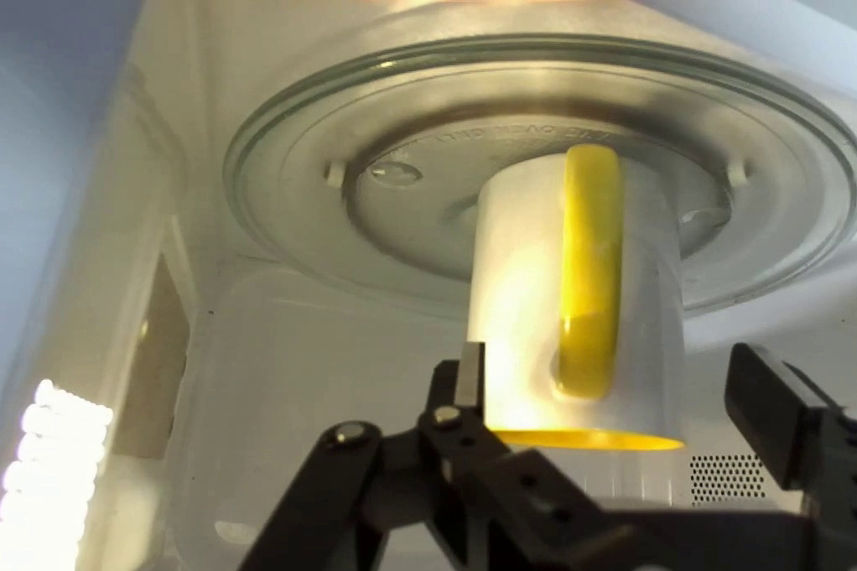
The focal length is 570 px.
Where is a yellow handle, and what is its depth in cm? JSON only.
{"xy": [594, 168], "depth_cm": 18.7}
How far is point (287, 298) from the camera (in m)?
0.35
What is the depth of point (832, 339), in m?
0.29
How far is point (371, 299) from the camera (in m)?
0.36
